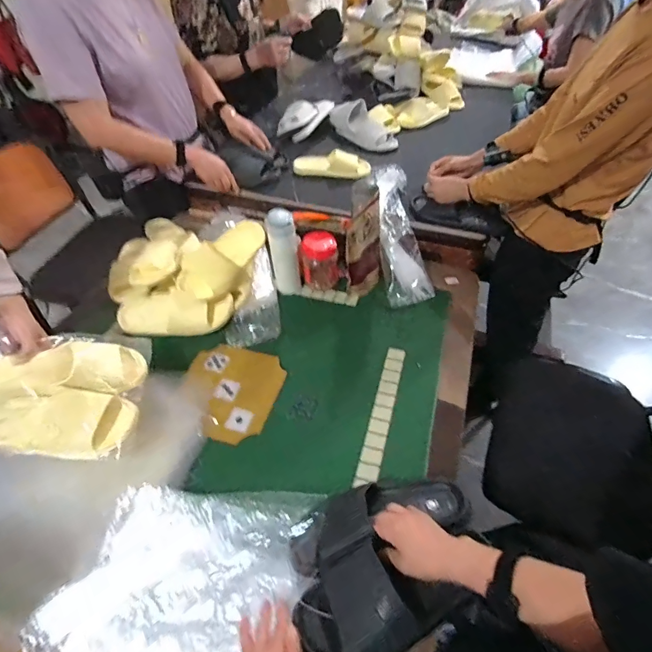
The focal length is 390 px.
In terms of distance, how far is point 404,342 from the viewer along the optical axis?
91.4cm

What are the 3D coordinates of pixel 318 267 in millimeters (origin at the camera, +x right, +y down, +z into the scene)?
(-17, -160, 1039)

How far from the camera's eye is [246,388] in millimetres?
858

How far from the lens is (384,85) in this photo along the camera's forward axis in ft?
5.306

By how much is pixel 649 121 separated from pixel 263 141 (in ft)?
3.383

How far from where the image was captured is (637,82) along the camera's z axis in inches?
22.48

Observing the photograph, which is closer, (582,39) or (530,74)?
(582,39)

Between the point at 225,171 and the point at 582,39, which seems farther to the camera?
the point at 582,39

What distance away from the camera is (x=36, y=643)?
0.592 m

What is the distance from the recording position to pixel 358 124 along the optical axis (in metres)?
1.425

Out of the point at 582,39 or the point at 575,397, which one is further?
the point at 582,39

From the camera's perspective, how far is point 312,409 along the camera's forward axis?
82.1 centimetres

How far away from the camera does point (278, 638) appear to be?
0.472 m

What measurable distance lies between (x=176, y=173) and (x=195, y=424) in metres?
0.818

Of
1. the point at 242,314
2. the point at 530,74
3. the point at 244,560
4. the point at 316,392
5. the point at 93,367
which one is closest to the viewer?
the point at 244,560

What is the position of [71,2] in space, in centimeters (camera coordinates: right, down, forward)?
(-56.8, -72.8, 87.9)

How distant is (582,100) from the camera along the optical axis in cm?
70.2

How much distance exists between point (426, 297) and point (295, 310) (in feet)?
1.164

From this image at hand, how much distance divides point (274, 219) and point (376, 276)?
1.012ft

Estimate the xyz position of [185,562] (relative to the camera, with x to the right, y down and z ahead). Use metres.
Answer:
(-0.208, 0.354, 0.620)

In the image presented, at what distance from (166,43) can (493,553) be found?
55.76 inches

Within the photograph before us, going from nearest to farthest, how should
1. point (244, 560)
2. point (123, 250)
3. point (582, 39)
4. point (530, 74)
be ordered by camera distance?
point (244, 560), point (123, 250), point (582, 39), point (530, 74)

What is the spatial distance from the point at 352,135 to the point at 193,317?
95.2 cm
